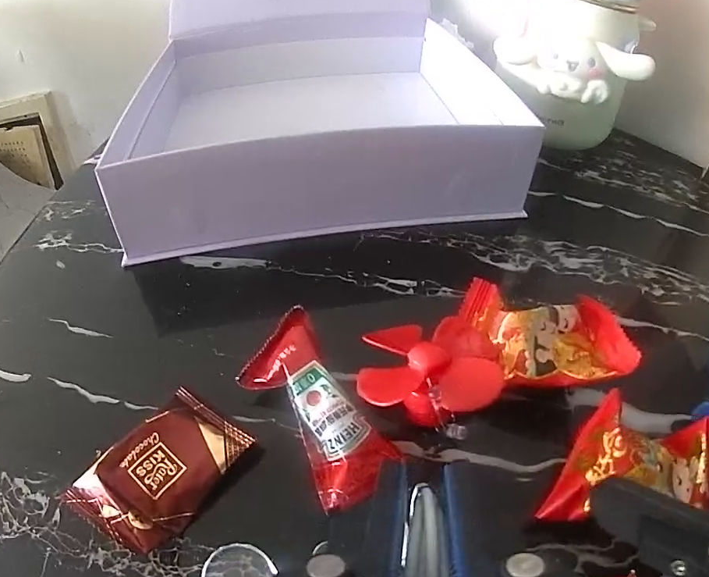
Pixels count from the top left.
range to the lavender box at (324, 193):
0.233 m
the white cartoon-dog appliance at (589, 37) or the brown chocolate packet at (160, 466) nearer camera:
the brown chocolate packet
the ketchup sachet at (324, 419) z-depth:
0.160 m
